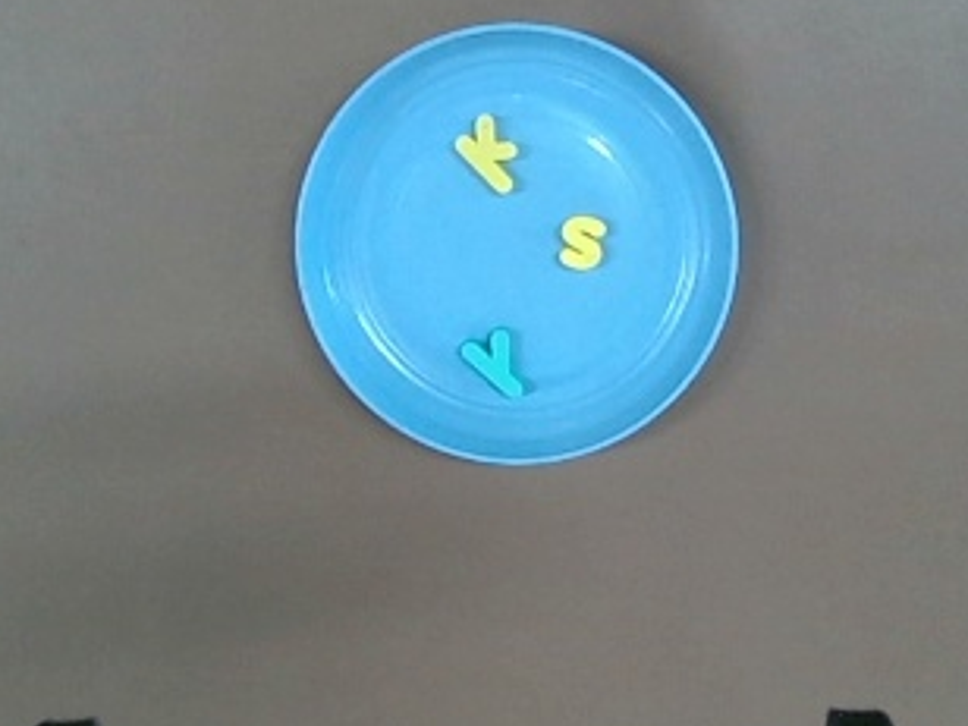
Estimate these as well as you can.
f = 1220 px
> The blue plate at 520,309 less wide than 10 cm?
no
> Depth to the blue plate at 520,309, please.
Its depth is about 56.4 cm.
